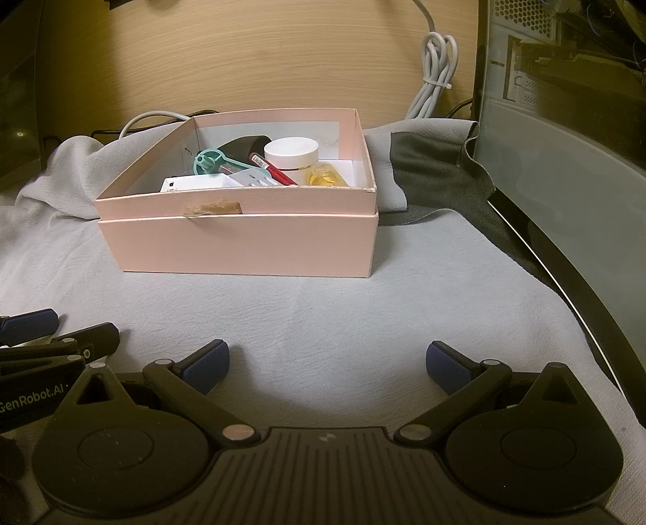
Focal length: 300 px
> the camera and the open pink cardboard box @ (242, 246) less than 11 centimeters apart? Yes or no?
No.
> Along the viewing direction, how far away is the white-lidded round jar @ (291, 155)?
Approx. 25.6 centimeters.
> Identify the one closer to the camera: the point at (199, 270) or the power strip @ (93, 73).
I can't spot any power strip.
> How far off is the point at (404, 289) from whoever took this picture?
Approx. 19.2 centimeters.
